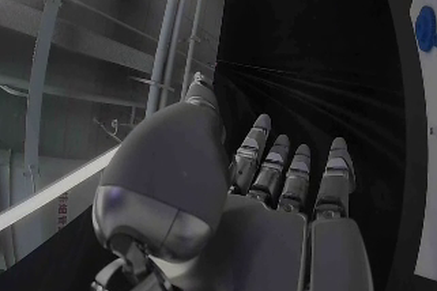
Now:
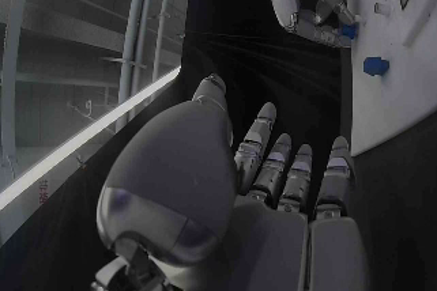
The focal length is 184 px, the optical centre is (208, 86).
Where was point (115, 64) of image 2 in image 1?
[142, 85]
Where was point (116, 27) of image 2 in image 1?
[146, 49]
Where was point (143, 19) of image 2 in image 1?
[174, 43]
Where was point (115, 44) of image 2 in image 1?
[144, 65]
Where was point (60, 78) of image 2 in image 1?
[88, 94]
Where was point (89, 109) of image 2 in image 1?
[115, 128]
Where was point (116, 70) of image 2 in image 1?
[144, 90]
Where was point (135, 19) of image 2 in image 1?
[165, 42]
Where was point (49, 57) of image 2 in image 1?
[78, 73]
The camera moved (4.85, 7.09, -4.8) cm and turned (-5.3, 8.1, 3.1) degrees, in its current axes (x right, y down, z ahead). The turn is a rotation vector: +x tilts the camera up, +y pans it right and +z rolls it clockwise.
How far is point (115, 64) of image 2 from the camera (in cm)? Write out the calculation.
Same point in image 1: (142, 85)
Lens distortion: too large to triangulate
Depth by eye ~ 243.9 cm
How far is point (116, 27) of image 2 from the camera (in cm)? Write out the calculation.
Same point in image 1: (146, 49)
Lens distortion: too large to triangulate
Depth by eye ~ 231.0 cm
